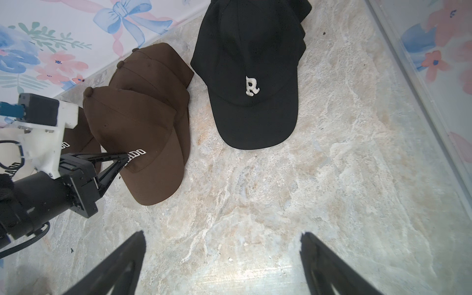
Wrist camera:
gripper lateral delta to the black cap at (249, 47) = 0.03 meters right
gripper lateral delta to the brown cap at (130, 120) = 0.17 meters left
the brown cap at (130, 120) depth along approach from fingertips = 0.21 meters
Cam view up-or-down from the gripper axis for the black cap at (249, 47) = up
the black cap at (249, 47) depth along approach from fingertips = 0.22 meters
